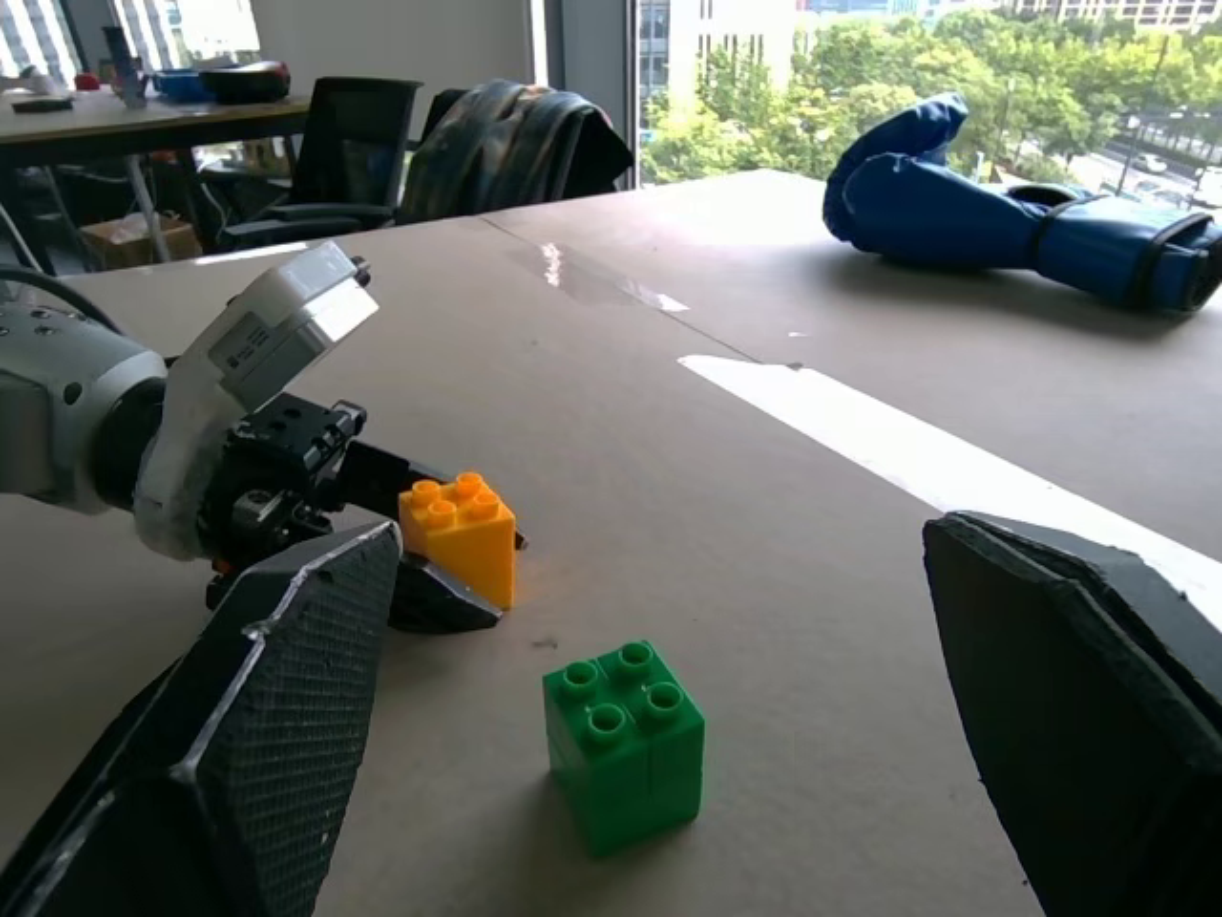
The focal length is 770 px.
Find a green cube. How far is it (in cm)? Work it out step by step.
Location: (623, 742)
Edges: (592, 658), (662, 832)
Apparent size = sqrt((662 - 592)^2 + (832 - 658)^2) = 188 px
Real size: about 4.7 cm
Distance = focal length * real size / apparent size = 770 * 4.7 / 188 = 19.2 cm
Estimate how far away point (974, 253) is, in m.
0.558
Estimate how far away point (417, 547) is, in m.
0.252
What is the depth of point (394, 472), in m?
0.284
